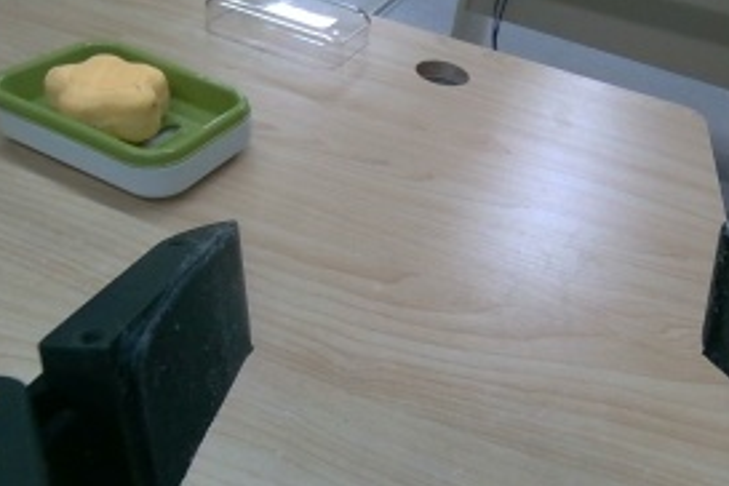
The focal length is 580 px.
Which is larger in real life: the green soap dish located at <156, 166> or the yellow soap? green soap dish
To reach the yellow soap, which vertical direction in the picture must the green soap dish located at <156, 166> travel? up
